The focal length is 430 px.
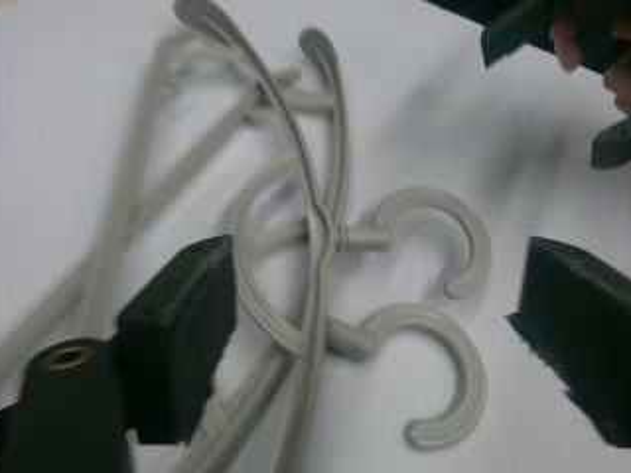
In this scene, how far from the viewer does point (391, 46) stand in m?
0.370

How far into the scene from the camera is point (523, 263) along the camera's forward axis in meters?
0.248

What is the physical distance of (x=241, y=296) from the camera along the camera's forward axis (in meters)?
0.203

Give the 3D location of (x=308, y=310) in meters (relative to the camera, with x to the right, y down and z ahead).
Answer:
(-0.003, 0.034, 0.200)

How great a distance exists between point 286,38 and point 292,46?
11mm

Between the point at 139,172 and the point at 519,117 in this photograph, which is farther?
the point at 519,117

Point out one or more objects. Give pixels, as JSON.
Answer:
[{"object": "hanger necks", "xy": [324, 241]}]

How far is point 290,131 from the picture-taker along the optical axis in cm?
27.1

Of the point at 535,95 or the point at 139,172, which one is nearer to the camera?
the point at 139,172

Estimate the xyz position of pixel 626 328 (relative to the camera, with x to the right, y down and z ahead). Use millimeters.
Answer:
(50, 15, 66)

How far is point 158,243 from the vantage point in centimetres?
22.2

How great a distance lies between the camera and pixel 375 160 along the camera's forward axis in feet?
0.924

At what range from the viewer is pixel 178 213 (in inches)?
9.23

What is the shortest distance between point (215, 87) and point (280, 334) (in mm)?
191

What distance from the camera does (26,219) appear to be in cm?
22.0

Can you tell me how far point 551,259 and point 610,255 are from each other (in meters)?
0.224

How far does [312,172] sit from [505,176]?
0.469 ft

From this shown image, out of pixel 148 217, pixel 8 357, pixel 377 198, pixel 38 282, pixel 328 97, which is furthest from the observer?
pixel 328 97
